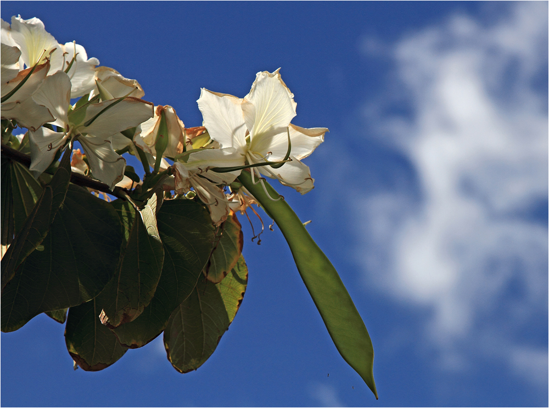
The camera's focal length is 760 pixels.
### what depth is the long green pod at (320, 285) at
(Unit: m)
0.500 meters

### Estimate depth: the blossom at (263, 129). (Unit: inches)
20.0 inches

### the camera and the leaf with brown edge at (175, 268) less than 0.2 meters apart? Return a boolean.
False

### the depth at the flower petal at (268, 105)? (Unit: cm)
50.2 centimeters

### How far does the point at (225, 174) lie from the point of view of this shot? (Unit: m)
0.500 meters

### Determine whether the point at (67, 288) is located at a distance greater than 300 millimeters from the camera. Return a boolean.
True

